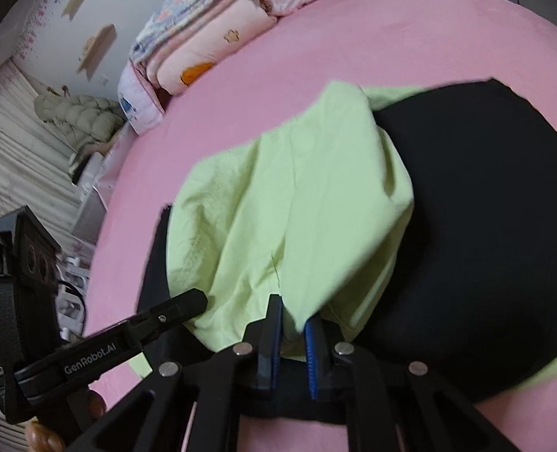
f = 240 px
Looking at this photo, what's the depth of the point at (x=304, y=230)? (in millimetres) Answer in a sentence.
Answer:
The point at (x=304, y=230) sits 154 millimetres from the camera.
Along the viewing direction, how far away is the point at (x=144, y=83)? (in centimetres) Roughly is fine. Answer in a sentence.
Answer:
In this image, the depth of the point at (x=144, y=83) is roughly 92 centimetres.
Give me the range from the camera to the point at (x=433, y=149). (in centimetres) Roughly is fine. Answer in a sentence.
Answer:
Measured from the camera, the point at (x=433, y=149) is 16 centimetres away.
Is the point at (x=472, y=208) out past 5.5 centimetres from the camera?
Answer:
Yes.
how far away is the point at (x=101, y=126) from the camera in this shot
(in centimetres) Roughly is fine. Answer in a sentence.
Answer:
The camera sees the point at (x=101, y=126) at a depth of 124 centimetres.
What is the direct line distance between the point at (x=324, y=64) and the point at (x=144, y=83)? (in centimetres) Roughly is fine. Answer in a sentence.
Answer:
The vector from the point at (x=324, y=64) to the point at (x=144, y=83) has a length of 102 centimetres.
